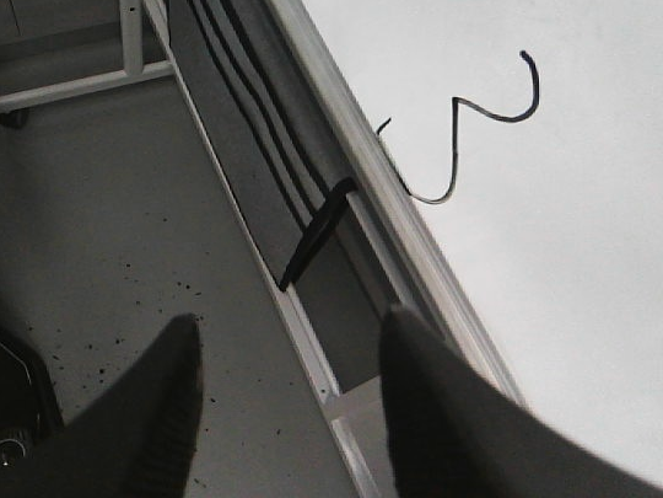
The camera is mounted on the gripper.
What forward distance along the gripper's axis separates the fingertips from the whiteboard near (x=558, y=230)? Roughly 17.2 cm.
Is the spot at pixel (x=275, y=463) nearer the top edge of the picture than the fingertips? No.
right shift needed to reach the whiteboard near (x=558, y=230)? Yes.
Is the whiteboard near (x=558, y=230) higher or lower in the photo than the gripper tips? Higher.
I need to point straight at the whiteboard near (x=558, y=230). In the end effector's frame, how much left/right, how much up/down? Right: 13.2 cm, down: 5.3 cm.
